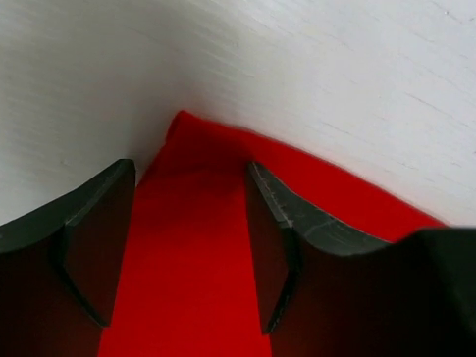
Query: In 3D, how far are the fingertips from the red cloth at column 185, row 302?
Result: It's 8.6 centimeters.
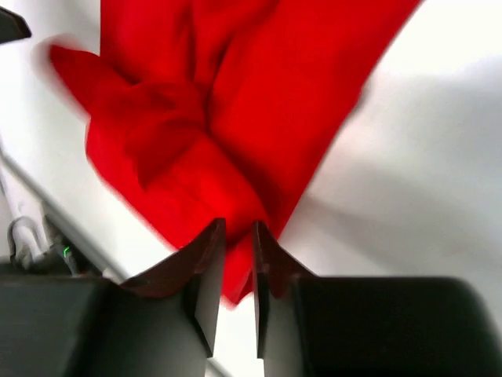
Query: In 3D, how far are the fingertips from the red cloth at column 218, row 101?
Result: It's 10.2 centimeters.
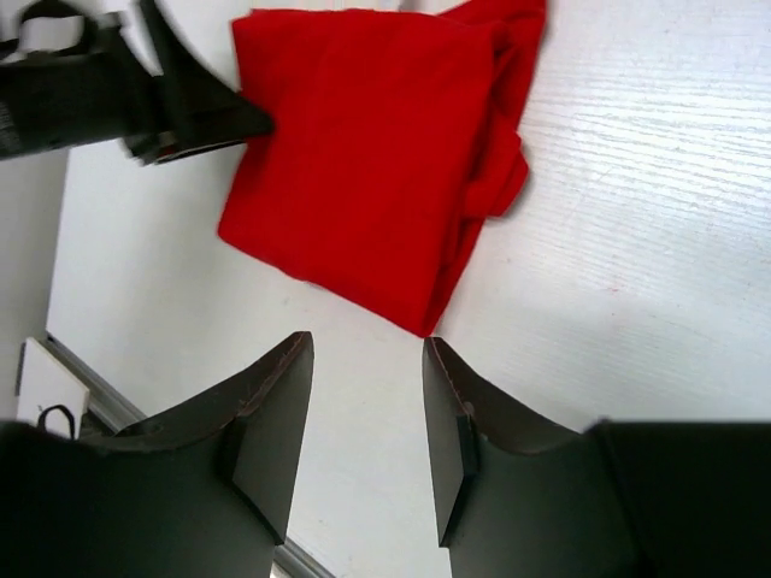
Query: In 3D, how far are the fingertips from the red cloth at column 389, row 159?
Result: It's 20.8 centimeters.
